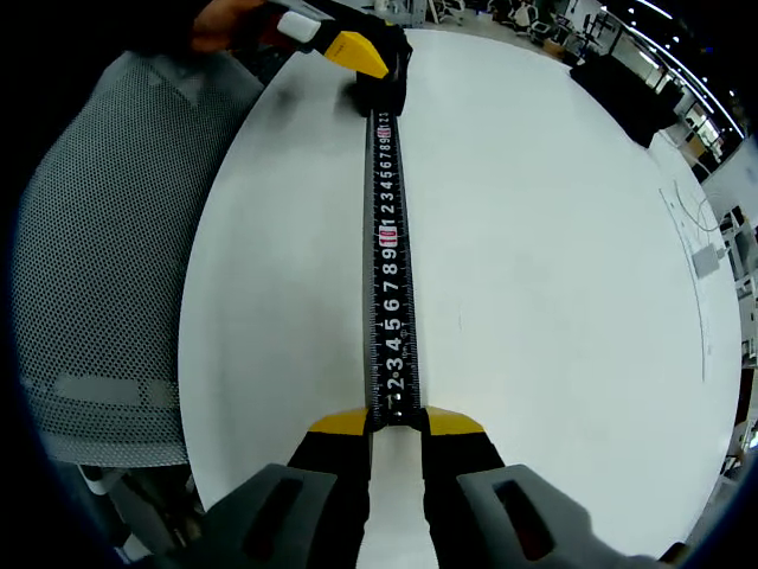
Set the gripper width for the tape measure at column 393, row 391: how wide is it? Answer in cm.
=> 2.3 cm
